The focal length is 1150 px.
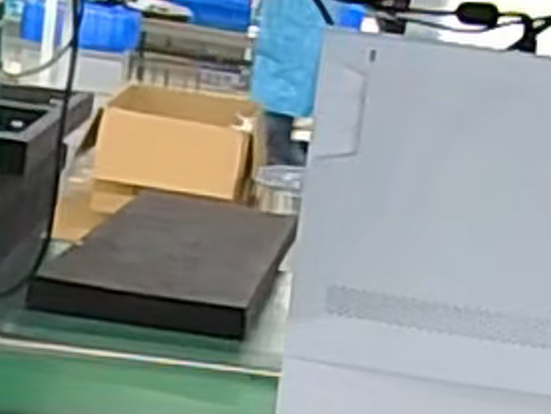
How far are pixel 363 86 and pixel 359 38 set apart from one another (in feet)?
0.090

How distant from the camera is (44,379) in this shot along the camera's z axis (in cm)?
111.0

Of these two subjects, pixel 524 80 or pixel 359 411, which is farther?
pixel 359 411

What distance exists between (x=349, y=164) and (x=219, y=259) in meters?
0.668

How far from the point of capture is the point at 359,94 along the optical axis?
0.665 meters

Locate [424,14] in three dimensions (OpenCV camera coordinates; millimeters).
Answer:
(93, -120, 717)

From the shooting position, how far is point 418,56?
654 mm

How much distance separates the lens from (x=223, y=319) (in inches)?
47.16

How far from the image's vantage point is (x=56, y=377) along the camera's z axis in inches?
43.79

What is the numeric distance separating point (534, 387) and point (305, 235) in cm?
16.1

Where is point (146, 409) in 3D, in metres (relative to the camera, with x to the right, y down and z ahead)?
(-0.124, 0.196, 1.136)

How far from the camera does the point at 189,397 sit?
113.9cm

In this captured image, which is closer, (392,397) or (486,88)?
(486,88)

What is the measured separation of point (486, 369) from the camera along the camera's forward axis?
2.165 ft

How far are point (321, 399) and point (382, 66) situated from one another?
0.669 feet

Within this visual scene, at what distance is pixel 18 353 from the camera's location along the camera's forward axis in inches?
43.07

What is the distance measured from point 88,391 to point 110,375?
27 mm

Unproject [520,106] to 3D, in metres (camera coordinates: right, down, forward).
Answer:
(0.138, -0.057, 0.638)

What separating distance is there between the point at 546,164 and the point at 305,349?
17.9 cm

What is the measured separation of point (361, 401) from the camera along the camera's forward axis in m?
0.704
